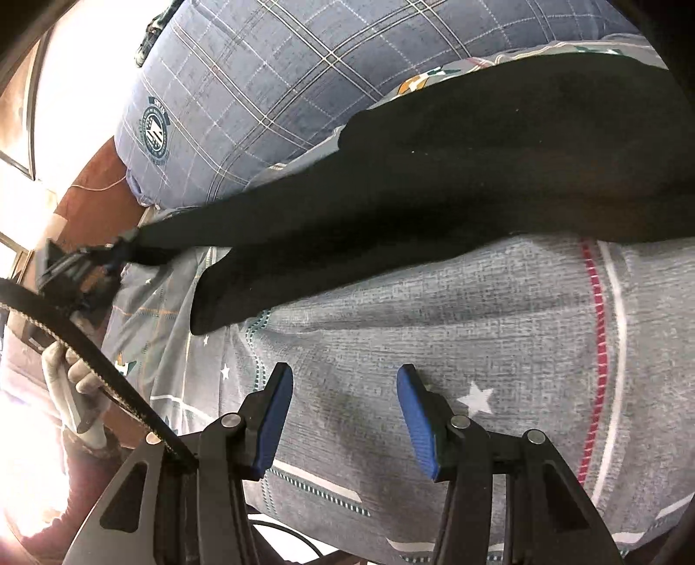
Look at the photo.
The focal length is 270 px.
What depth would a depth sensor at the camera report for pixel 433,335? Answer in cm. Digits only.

12.6

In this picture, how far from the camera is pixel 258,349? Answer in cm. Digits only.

22.2

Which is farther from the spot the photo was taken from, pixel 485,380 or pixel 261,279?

pixel 261,279

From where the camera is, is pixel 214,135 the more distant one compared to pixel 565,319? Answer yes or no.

Yes.

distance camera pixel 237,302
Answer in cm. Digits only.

24.9

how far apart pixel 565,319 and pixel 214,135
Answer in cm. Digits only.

57.7

